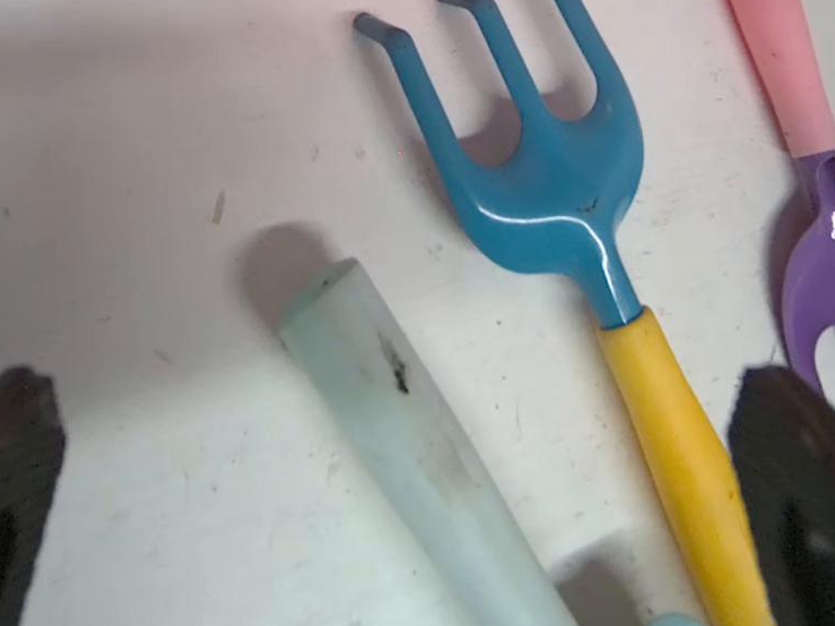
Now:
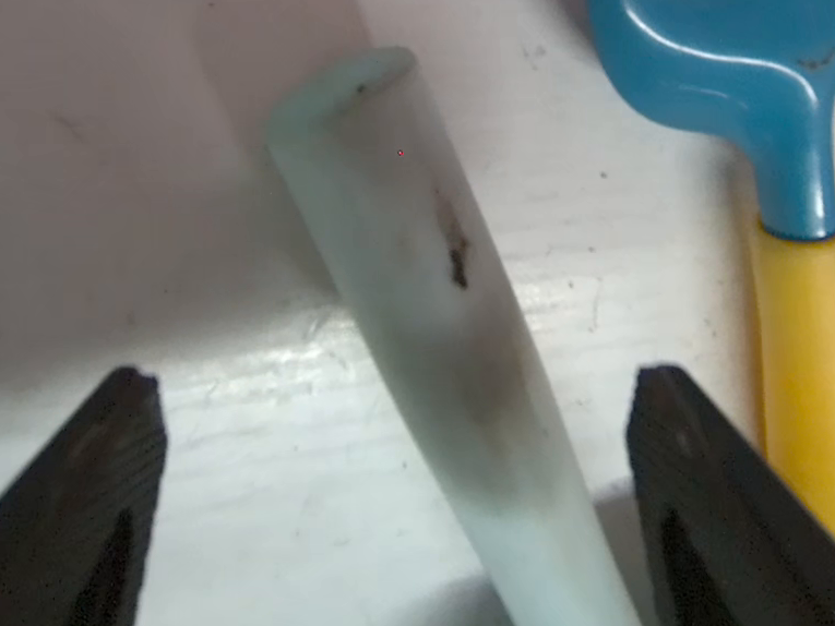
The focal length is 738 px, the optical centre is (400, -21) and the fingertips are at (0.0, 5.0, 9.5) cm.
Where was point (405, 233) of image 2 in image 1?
[365, 365]
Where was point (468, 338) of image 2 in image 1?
[415, 425]
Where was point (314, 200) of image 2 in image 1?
[309, 359]
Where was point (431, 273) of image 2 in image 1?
[385, 387]
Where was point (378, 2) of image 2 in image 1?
[335, 237]
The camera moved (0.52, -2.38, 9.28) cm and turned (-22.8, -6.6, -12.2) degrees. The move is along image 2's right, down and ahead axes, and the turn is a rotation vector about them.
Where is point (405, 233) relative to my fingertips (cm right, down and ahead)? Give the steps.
Match in image 1: (365, 365)
Lens distortion: small, but non-square pixels can throw off triangulation
Estimated depth ≈ 9.9 cm
Right of the camera ≈ 0.1 cm
Down from the camera ≈ 3.2 cm
Offset = (right, down, depth) − fingertips = (0.1, 3.2, 9.9) − (0.0, 5.0, 9.5) = (0.1, -1.8, 0.4) cm
Between the fingers? maybe
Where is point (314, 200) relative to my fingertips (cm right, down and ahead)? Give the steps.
Match in image 1: (309, 359)
Lens distortion: small, but non-square pixels can throw off triangulation
Estimated depth ≈ 10.2 cm
Right of the camera ≈ -1.2 cm
Down from the camera ≈ 2.9 cm
Offset = (right, down, depth) − fingertips = (-1.2, 2.9, 10.2) − (0.0, 5.0, 9.5) = (-1.2, -2.1, 0.7) cm
Between the fingers? no
